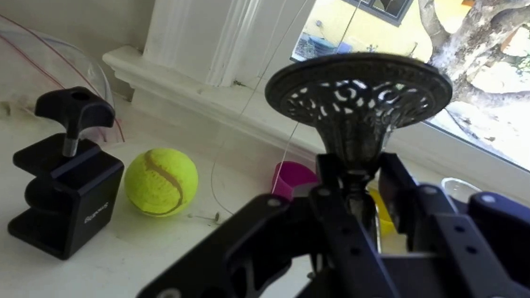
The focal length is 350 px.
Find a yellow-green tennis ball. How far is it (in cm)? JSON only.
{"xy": [162, 182], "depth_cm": 29.9}
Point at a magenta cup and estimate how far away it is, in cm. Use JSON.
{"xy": [290, 177], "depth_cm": 44.6}
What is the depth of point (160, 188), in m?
0.298
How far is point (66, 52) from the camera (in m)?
0.318
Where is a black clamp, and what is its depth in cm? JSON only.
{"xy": [86, 194], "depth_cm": 23.7}
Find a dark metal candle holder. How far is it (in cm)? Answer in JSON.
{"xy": [351, 139], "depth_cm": 15.7}
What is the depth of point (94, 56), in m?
0.460
